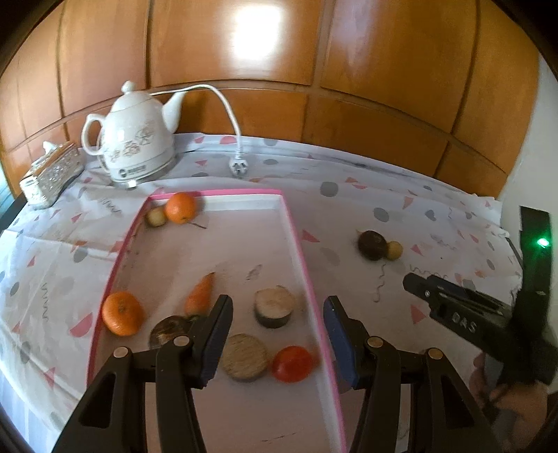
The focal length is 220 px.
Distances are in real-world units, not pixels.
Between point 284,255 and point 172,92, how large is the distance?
44.1 cm

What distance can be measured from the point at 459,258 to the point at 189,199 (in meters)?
0.445

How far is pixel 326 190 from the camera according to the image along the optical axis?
0.334 meters

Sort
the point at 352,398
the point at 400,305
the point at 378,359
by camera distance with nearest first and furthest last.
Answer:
the point at 378,359 → the point at 352,398 → the point at 400,305

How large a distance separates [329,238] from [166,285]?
201mm

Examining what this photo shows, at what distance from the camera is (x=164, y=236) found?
236 millimetres

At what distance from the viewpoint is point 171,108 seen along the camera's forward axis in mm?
292

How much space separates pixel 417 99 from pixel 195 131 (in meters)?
0.524

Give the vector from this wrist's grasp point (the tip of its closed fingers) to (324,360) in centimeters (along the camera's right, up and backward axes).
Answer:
(3.4, -4.9, -0.3)

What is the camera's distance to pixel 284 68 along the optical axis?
0.321 meters

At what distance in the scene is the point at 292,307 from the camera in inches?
6.54

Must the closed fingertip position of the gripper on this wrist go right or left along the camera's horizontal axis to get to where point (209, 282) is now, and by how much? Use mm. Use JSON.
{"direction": "left", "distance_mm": 63}

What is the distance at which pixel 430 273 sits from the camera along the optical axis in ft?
0.823

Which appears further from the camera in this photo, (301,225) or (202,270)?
(301,225)

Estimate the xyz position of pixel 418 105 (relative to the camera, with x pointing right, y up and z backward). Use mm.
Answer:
(326, 317, -334)

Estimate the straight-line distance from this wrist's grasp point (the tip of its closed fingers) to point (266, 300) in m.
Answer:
0.038

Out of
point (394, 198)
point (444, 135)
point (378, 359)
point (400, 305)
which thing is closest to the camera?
point (378, 359)

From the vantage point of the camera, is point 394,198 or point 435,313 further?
point 394,198

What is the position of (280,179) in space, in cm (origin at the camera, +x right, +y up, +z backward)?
(0.6, 10.2, -33.6)

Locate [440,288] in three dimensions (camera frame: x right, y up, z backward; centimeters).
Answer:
(13.5, -3.7, -13.6)

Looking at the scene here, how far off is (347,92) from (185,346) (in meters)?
0.487

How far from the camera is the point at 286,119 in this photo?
0.405 meters

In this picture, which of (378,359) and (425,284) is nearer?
(378,359)

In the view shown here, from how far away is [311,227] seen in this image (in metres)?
0.280

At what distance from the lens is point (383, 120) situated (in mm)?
381

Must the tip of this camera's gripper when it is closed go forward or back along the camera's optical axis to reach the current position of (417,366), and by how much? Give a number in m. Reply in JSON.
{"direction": "back", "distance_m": 0.073}

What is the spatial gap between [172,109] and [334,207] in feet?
1.085
